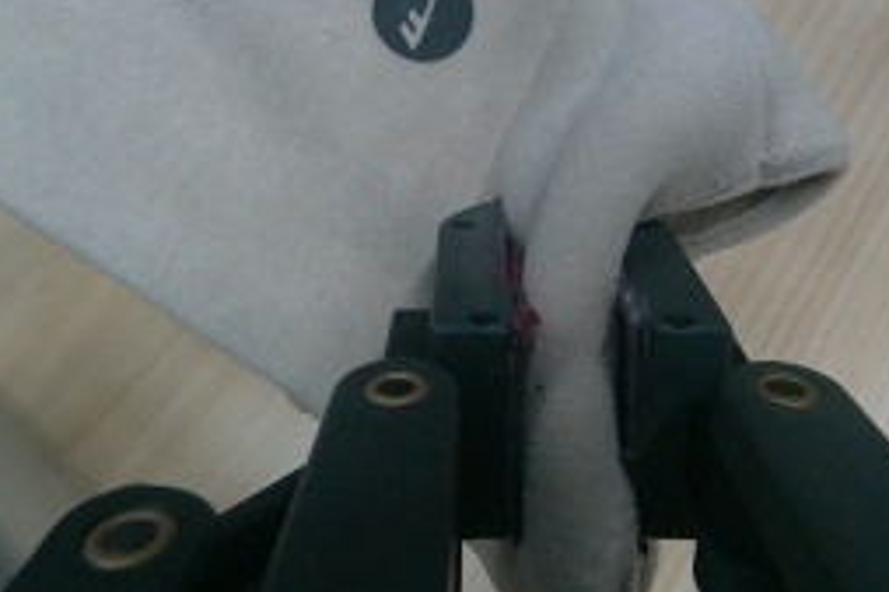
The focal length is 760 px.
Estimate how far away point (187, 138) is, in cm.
10.7
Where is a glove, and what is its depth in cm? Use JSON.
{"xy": [246, 43], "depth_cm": 11.0}
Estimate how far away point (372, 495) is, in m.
0.06
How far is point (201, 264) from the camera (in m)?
0.10
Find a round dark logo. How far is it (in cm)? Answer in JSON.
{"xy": [421, 5], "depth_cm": 11.0}
